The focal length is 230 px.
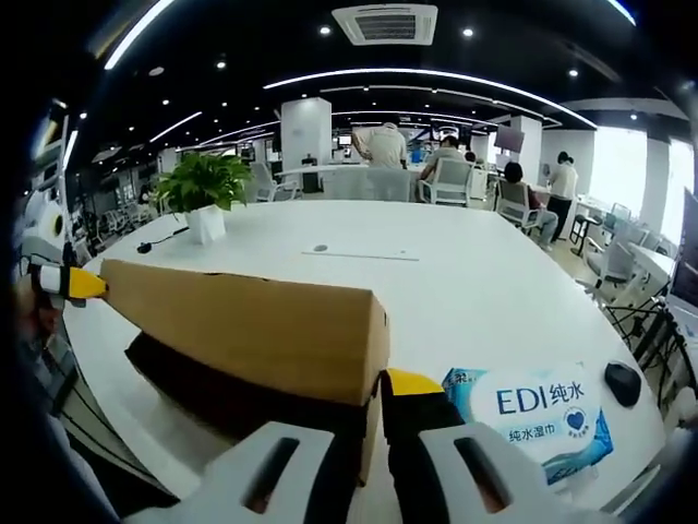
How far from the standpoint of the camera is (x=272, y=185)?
2.392 metres

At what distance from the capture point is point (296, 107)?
4089 millimetres

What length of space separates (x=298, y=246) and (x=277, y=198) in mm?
2339

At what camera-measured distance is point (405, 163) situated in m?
2.437

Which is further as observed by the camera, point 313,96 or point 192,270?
point 313,96

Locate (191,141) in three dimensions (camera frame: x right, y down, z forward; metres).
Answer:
(-4.933, -3.532, 4.323)

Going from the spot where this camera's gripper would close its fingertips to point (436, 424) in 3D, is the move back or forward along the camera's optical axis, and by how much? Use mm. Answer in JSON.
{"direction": "back", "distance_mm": 64}

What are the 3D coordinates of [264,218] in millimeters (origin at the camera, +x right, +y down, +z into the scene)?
(-421, -197, 870)

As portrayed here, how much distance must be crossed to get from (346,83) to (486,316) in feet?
17.027

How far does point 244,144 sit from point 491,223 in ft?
21.129

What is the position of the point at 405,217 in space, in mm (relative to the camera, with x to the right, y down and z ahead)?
(144, -182, 836)

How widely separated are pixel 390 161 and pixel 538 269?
214.9 cm

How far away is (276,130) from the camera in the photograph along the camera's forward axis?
4806 mm

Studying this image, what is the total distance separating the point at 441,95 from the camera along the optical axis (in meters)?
4.034

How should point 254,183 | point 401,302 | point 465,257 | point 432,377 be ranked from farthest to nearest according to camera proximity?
point 254,183 → point 465,257 → point 401,302 → point 432,377

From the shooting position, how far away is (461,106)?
14.701 feet

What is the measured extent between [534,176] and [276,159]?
6472 millimetres

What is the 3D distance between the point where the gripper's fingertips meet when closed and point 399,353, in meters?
0.181

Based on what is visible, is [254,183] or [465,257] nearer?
[465,257]

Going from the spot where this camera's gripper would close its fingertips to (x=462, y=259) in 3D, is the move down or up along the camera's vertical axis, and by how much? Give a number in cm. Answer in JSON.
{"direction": "up", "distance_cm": 7.4}

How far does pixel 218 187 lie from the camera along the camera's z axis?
23.44 inches

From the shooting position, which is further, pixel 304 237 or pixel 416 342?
pixel 304 237

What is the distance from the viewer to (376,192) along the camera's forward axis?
51.75 inches

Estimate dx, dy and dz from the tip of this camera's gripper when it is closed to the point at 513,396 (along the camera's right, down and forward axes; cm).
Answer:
(7.9, 2.5, -2.4)

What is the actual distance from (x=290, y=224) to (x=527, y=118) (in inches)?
243.35

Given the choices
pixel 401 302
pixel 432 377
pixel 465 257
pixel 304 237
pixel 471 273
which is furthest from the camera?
pixel 304 237

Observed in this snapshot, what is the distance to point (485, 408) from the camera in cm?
10.2
